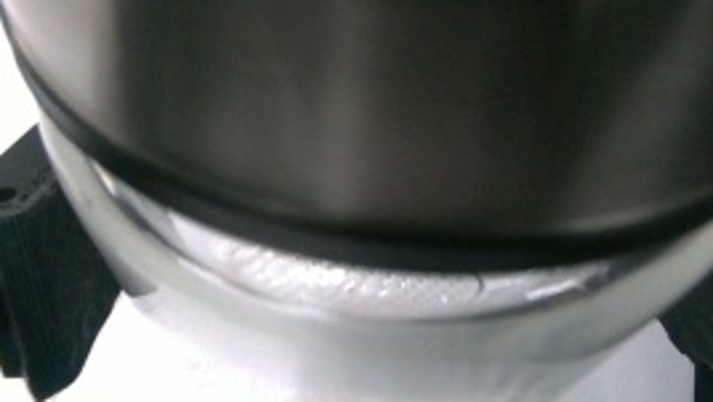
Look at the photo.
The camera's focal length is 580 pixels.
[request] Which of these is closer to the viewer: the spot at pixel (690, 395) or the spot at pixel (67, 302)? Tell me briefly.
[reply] The spot at pixel (67, 302) is in front.
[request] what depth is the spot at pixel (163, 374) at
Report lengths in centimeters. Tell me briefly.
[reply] Roughly 19.7 cm.
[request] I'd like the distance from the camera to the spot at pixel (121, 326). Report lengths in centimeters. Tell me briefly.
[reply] I'd estimate 20.5 cm.
